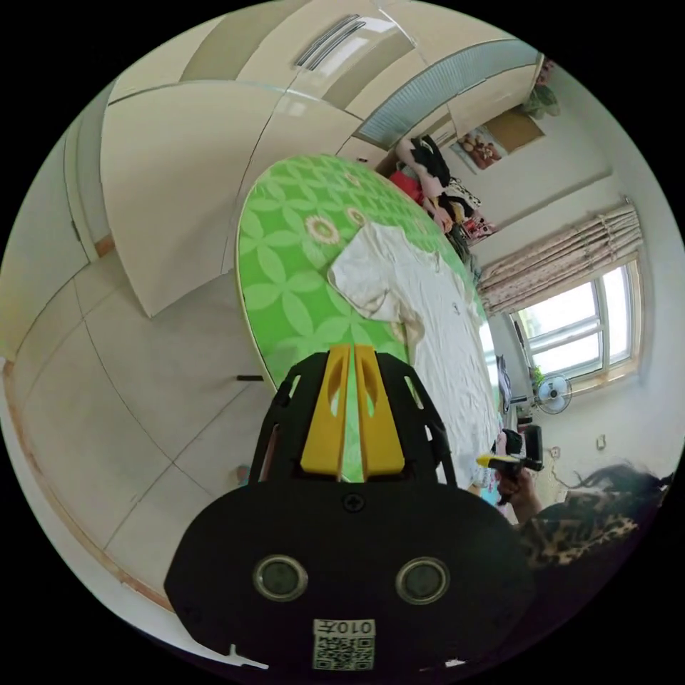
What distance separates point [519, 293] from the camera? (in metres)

about 1.78 m

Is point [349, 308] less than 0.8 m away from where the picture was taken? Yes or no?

yes

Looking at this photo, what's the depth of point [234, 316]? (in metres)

about 1.11 m

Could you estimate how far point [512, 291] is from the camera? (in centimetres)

about 180 cm

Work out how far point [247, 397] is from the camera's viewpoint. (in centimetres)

about 104 cm

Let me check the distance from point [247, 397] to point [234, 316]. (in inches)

about 19 in

